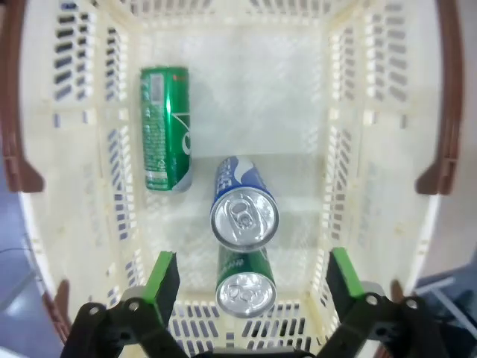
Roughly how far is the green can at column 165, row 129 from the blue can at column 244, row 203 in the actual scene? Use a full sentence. distance from the green can at column 165, row 129 to the blue can at column 244, row 203 is roughly 11.7 centimetres
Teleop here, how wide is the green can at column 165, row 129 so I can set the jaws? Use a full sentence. The estimated width of the green can at column 165, row 129 is 4.8 centimetres.
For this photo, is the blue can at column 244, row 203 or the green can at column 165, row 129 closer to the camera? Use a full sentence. From the camera's viewpoint, the closer of the blue can at column 244, row 203 and the green can at column 165, row 129 is the blue can.
